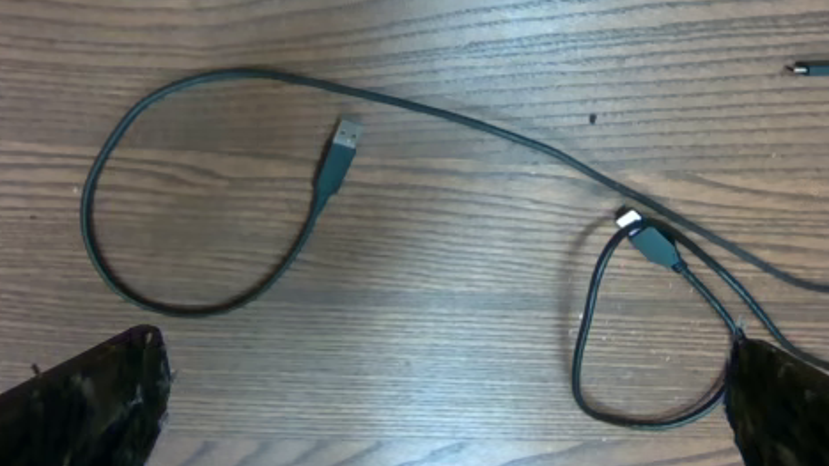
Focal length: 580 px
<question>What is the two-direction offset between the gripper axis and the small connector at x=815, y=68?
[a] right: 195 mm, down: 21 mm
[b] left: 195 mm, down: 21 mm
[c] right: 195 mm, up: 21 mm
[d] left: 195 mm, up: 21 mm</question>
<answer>a</answer>
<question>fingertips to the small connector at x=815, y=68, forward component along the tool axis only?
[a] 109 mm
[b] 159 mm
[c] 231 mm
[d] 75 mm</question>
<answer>c</answer>
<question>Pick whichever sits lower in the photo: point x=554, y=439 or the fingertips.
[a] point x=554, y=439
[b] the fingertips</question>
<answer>a</answer>
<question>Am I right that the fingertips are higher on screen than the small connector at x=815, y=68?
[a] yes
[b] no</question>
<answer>b</answer>
